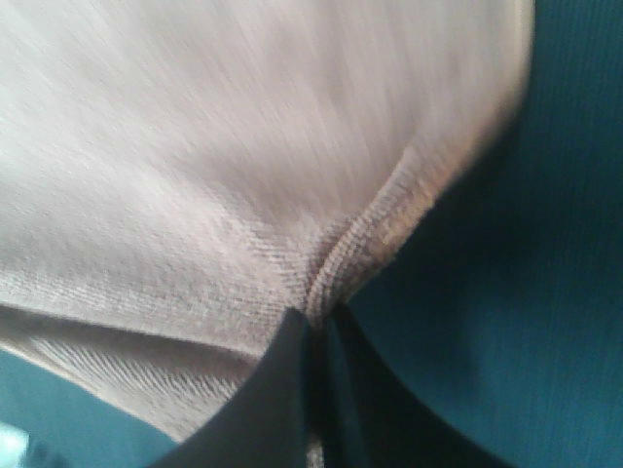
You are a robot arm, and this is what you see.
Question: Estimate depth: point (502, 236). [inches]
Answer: 5.4 inches.

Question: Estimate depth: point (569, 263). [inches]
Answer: 5.2 inches.

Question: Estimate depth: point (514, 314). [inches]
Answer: 5.6 inches.

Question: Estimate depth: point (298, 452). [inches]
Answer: 2.5 inches.

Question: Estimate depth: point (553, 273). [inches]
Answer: 5.3 inches.

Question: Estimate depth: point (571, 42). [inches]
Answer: 4.5 inches.

